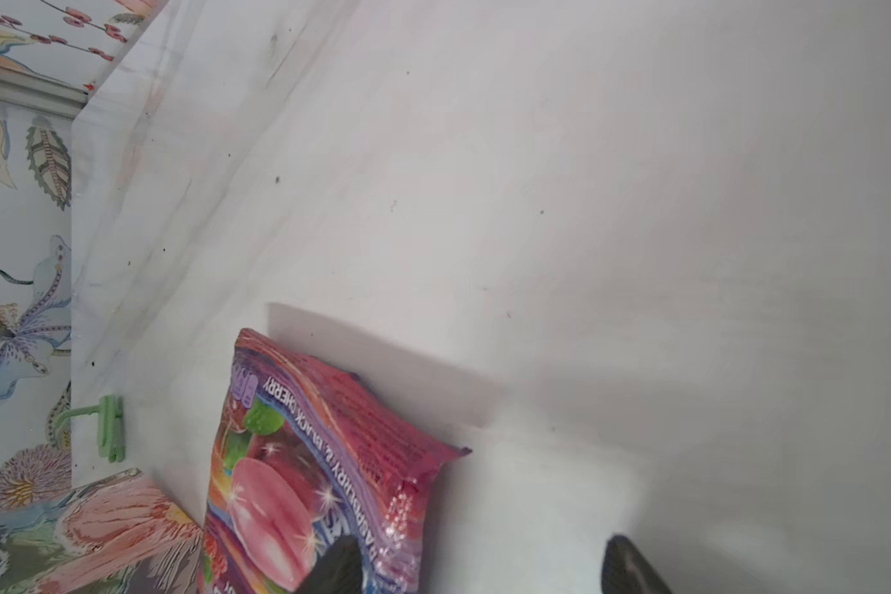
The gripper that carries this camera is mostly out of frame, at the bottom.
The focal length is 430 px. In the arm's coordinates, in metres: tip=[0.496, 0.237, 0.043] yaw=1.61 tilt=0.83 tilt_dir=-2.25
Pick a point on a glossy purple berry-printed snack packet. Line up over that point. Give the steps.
Glossy purple berry-printed snack packet: at (324, 469)
Going straight down, the gripper lands at: (540, 515)
Gap right in the picture ≈ -0.070 m
Gap up in the picture ≈ 0.004 m
Picture right, in the arm's axes = (cos(yaw), sin(yaw)) = (cos(1.61), sin(1.61)) = (-0.039, 0.999)
Picture up, in the arm's axes = (-sin(yaw), cos(yaw)) = (-0.999, -0.039)
Move = gap right * picture right + gap up * picture up = -0.070 * (-0.039, 0.999) + 0.004 * (-0.999, -0.039) = (-0.001, -0.070) m
Target = tip + move = (0.496, 0.237) + (-0.001, -0.070) = (0.495, 0.167) m
Length of the move = sqrt((-0.001)^2 + (-0.070)^2) = 0.070 m
Lined up before the move (within 0.02 m)? 0.070 >= 0.02, so no
